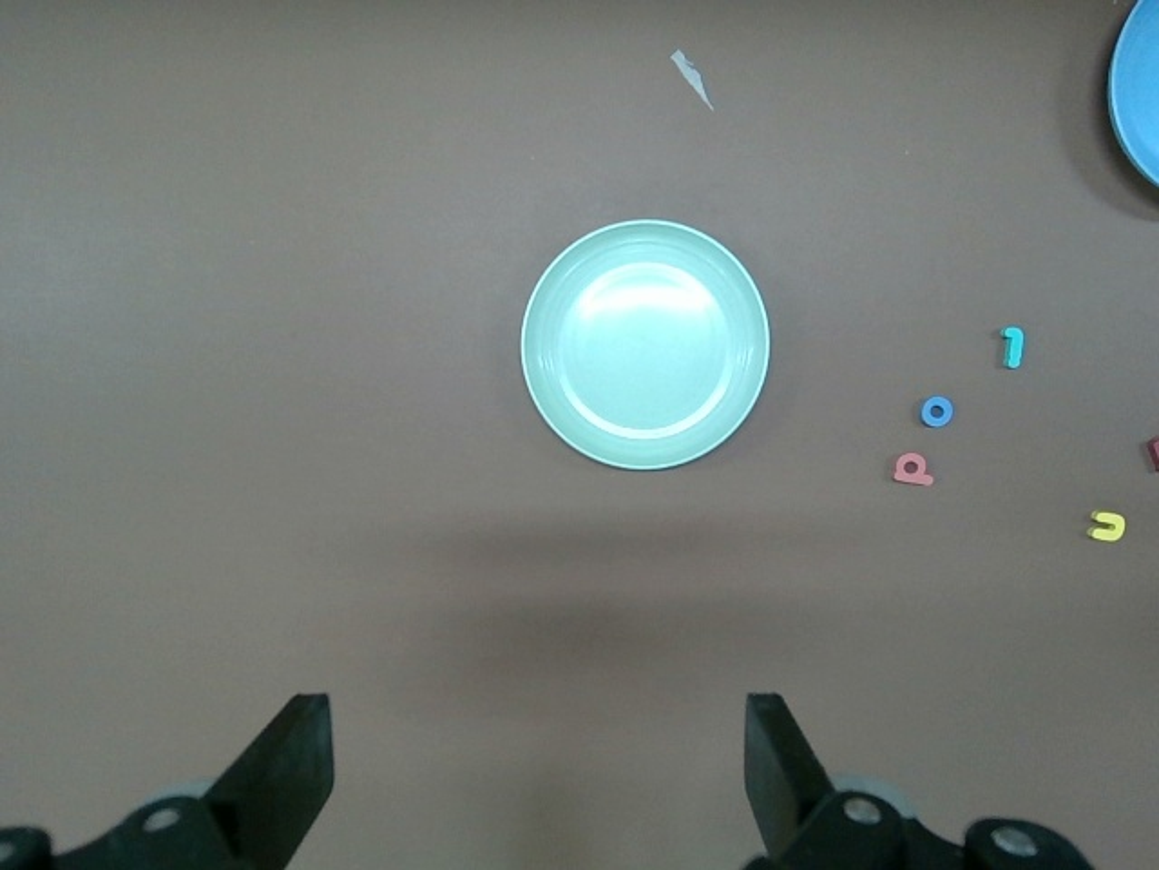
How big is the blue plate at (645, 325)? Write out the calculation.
Physical span: about 19.7 cm
Opposite edges: (646, 220), (646, 468)
Span in the image = 468 - 220 = 248 px
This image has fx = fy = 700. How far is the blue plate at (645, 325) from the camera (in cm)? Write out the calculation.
Depth = focal length * physical span / span in the image = 700 * 19.7 / 248 = 55.6 cm
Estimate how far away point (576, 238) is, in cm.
57.6
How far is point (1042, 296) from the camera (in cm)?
56.2
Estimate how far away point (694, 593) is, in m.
0.60
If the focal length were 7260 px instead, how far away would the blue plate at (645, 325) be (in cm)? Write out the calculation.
Depth = focal length * physical span / span in the image = 7260 * 19.7 / 248 = 576.7 cm
